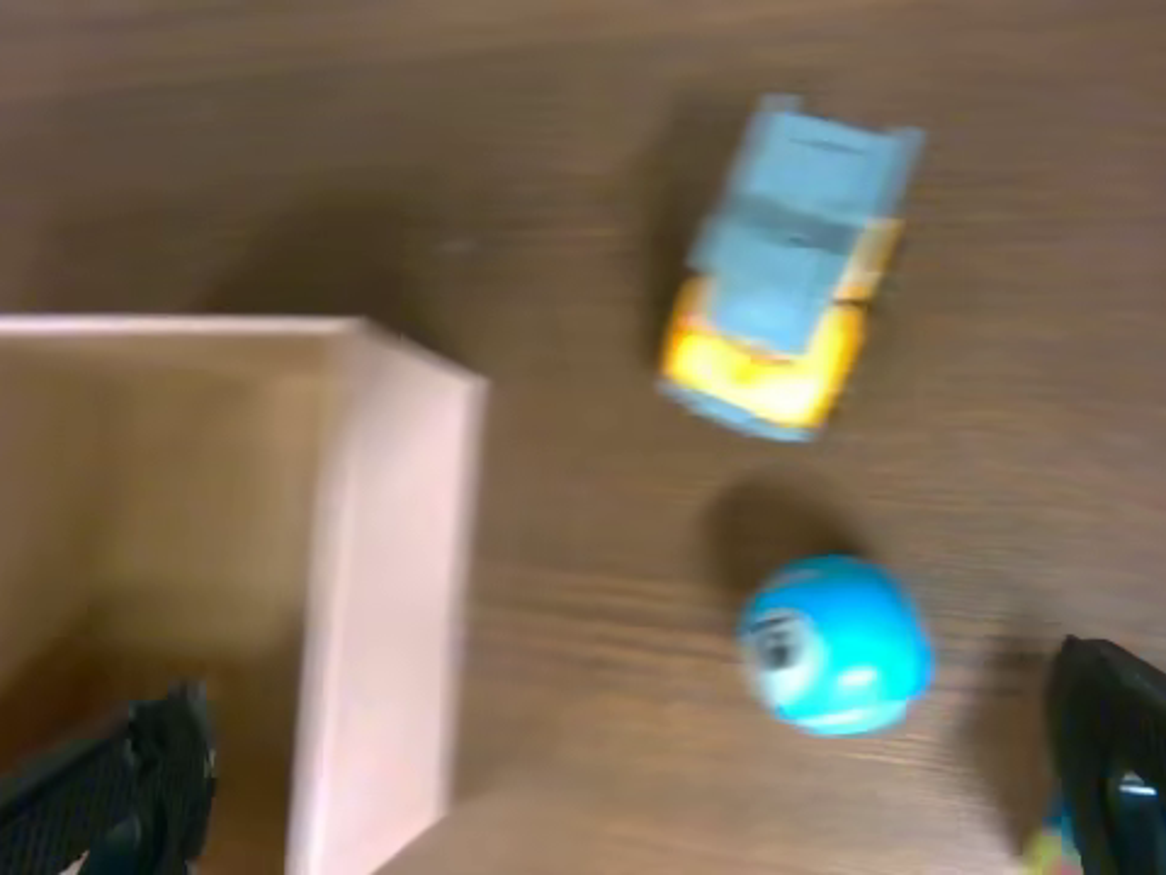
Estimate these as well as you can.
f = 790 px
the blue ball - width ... 5.6 cm
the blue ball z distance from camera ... 24.4 cm
